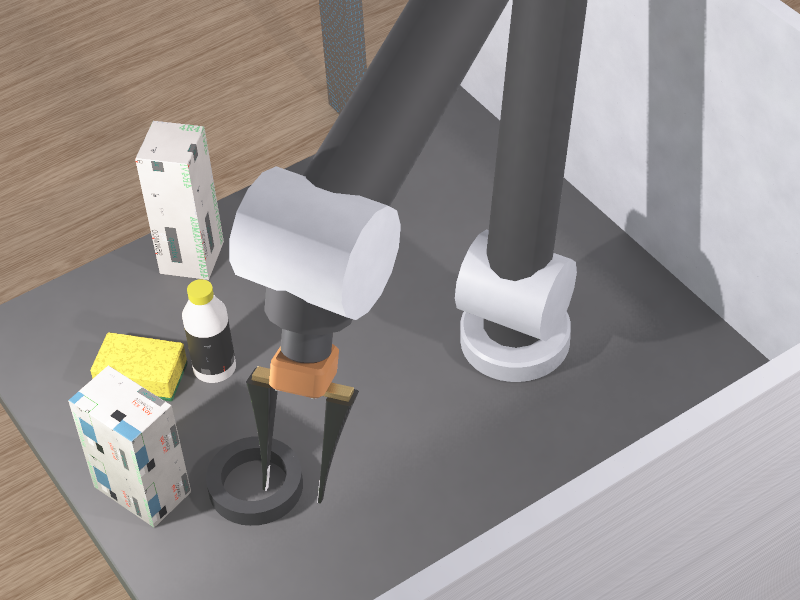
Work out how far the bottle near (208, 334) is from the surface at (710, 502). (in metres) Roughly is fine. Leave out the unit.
0.8
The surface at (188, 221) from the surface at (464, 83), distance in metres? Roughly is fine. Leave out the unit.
0.5
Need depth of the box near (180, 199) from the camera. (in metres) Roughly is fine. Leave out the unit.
2.0
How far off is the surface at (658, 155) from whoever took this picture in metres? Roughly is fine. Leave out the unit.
2.0
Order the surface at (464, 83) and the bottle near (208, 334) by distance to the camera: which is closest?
bottle near (208, 334)
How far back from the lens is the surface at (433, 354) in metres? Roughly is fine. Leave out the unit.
2.0
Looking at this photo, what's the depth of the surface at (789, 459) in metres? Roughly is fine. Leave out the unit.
1.3
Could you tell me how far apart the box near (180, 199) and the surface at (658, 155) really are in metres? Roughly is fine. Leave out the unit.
0.6
